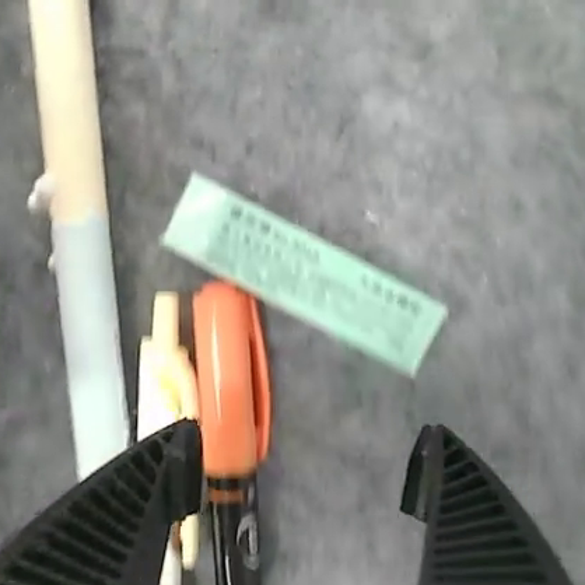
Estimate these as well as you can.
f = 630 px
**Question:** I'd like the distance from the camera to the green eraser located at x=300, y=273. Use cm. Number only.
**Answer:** 13.0

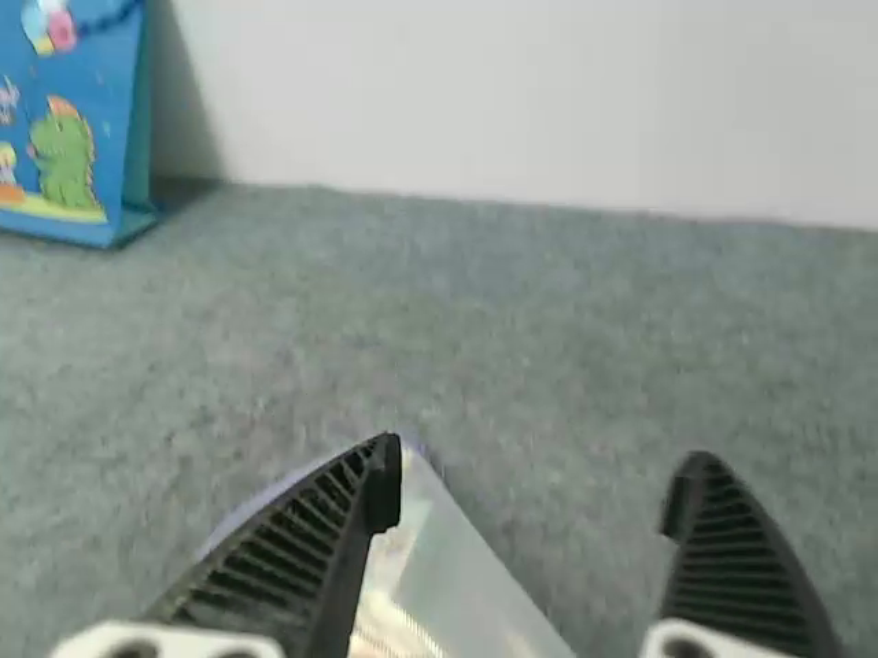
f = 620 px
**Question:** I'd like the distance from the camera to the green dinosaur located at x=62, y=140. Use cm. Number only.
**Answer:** 56.6

